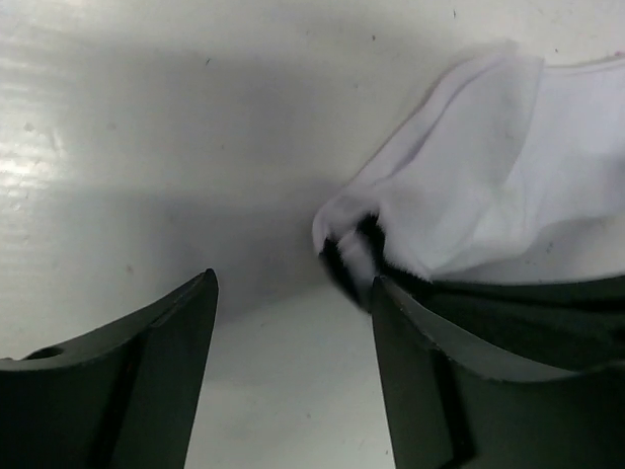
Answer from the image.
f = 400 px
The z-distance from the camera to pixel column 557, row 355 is 0.155 metres.
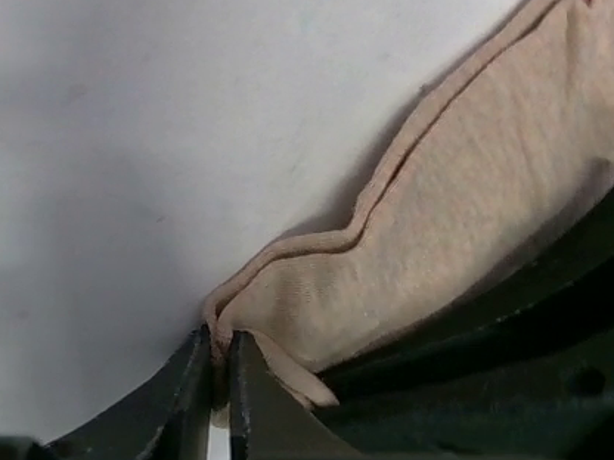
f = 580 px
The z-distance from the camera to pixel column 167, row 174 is 0.126 metres.
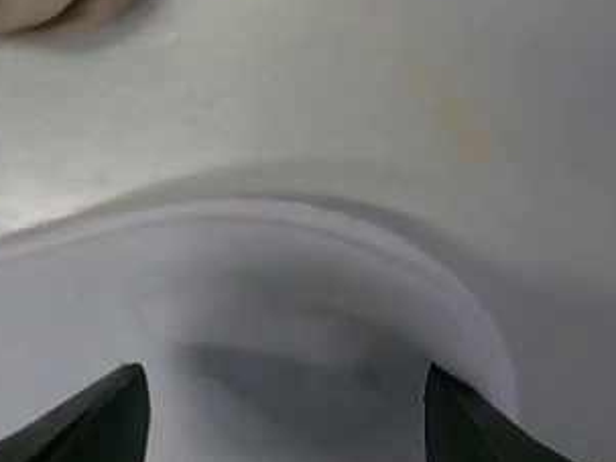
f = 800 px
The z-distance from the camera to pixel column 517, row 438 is 0.104 metres.
